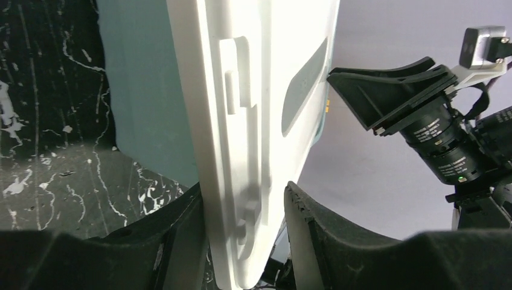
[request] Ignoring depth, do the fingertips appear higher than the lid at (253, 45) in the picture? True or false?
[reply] False
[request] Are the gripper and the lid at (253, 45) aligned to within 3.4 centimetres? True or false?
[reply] False
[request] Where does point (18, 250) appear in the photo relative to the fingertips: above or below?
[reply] Below
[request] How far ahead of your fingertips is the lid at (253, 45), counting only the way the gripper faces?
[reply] Roughly 0.4 inches
